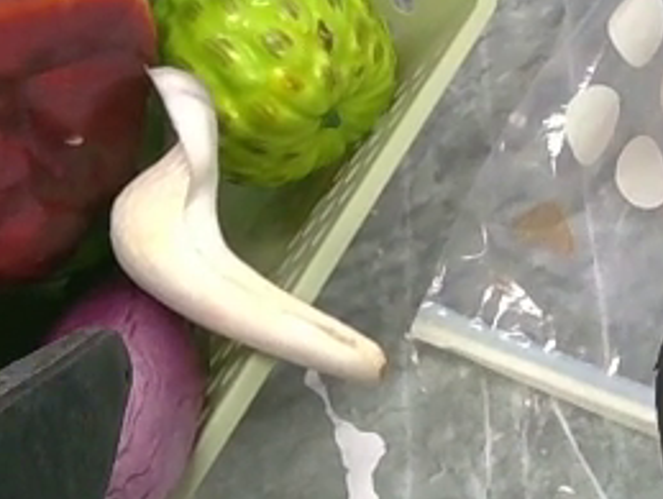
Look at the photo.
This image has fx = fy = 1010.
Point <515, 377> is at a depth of 0.352m.
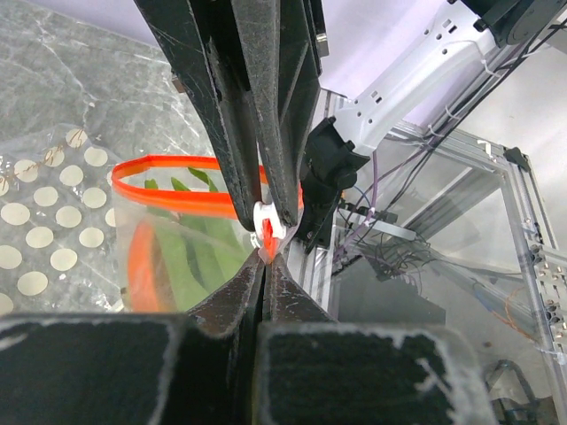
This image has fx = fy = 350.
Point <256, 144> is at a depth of 0.151m.
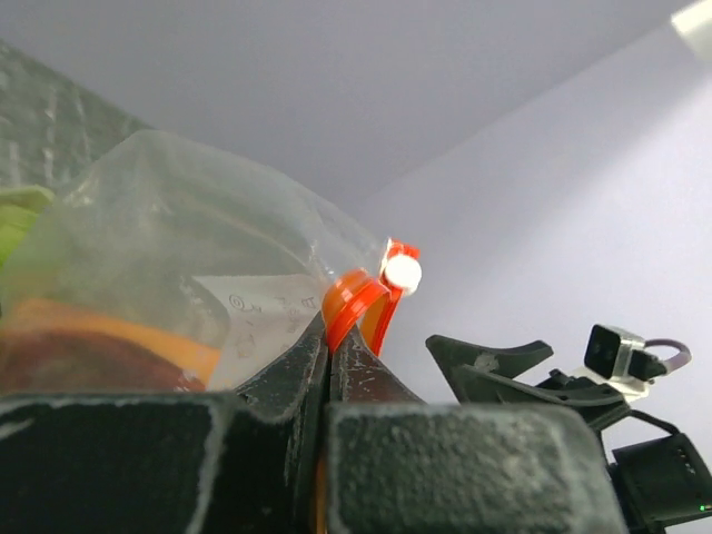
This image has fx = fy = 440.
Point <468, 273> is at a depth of 0.906m.
